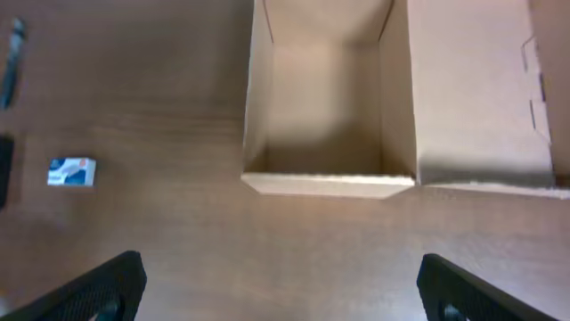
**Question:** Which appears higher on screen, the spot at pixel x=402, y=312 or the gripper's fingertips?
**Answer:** the gripper's fingertips

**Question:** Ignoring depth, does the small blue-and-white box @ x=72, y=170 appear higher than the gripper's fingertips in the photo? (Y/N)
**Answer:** Y

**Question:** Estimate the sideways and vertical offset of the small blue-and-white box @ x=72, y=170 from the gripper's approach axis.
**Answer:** 25.3 cm left, then 8.4 cm down

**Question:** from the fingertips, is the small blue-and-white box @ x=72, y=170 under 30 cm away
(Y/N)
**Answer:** N

